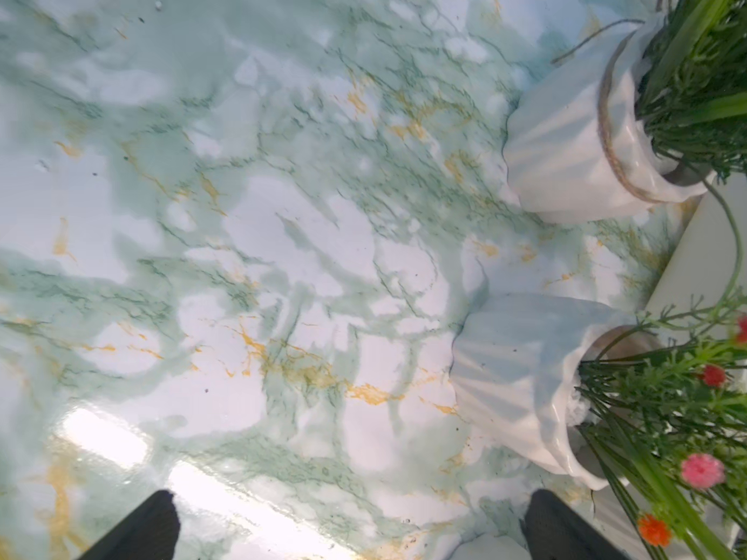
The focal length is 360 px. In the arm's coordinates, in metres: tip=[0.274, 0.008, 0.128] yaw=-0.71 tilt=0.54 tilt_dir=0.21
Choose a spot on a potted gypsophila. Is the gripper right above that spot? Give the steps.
Potted gypsophila: at (718, 90)
Where the gripper would land: (273, 390)
Offset right in the picture ~ 0.161 m
Offset up in the picture ~ 0.129 m
Picture right, in the arm's axes = (cos(yaw), sin(yaw)) = (cos(-0.71), sin(-0.71)) = (0.758, -0.652)
Picture up, in the arm's axes = (-sin(yaw), cos(yaw)) = (0.652, 0.758)
Move = offset right * picture right + offset up * picture up = 0.161 * (0.758, -0.652) + 0.129 * (0.652, 0.758) = (0.206, -0.007) m
Goal = tip + move = (0.274, 0.008) + (0.206, -0.007) = (0.480, 0.001) m
Length of the move = sqrt(0.206**2 + (-0.007)**2) = 0.206 m
Lined up (within 0.02 m)? 0.206 >= 0.02, so no
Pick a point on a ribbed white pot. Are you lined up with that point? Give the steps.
Ribbed white pot: at (563, 181)
Where the gripper would land: (273, 390)
Offset right in the picture ~ 0.159 m
Offset up in the picture ~ 0.111 m
Picture right, in the arm's axes = (cos(yaw), sin(yaw)) = (cos(-0.71), sin(-0.71)) = (0.758, -0.652)
Picture up, in the arm's axes = (-sin(yaw), cos(yaw)) = (0.652, 0.758)
Move = offset right * picture right + offset up * picture up = 0.159 * (0.758, -0.652) + 0.111 * (0.652, 0.758) = (0.193, -0.020) m
Goal = tip + move = (0.274, 0.008) + (0.193, -0.020) = (0.467, -0.012) m
Length of the move = sqrt(0.193**2 + (-0.020)**2) = 0.194 m
Lined up (within 0.02 m)? 0.194 >= 0.02, so no
